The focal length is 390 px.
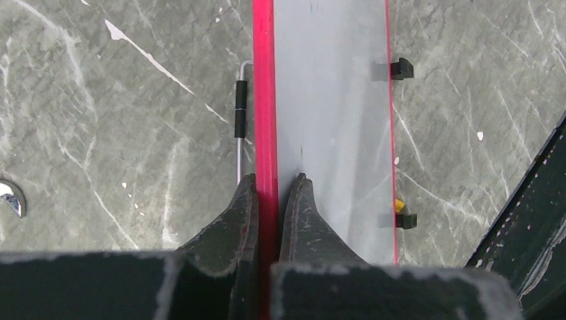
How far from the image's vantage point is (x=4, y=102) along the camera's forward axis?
1.079 ft

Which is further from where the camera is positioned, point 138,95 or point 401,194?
point 401,194

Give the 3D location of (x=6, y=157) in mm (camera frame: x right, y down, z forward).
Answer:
(-229, -3, 329)

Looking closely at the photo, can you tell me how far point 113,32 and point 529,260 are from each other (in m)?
0.49

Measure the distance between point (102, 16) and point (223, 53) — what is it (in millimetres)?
110

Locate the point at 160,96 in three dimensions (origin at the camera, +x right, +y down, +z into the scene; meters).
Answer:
(-0.111, -0.058, 0.354)

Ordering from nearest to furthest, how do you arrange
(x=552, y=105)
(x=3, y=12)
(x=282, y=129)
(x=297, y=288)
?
(x=297, y=288) → (x=282, y=129) → (x=3, y=12) → (x=552, y=105)

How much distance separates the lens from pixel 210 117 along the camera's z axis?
0.36 meters

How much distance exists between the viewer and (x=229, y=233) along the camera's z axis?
0.09 metres

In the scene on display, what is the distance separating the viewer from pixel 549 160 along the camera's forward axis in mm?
440

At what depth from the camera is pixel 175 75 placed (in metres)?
0.36

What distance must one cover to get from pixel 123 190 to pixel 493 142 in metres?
0.39

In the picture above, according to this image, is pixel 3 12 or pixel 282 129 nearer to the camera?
pixel 282 129

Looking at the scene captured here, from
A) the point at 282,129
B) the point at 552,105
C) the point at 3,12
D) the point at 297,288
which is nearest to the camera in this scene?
the point at 297,288

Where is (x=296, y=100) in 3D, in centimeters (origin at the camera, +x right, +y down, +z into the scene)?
(0.5, -2.3, 14.6)

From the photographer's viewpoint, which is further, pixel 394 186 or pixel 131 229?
pixel 394 186

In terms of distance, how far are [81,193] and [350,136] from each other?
24.4 cm

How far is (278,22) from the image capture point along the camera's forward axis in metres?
0.13

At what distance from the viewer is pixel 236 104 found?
1.201 ft

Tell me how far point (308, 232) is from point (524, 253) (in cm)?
44.0

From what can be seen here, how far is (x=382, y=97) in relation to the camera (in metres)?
0.34

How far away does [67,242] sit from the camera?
33.8 centimetres

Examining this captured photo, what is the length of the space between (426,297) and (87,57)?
0.37 m
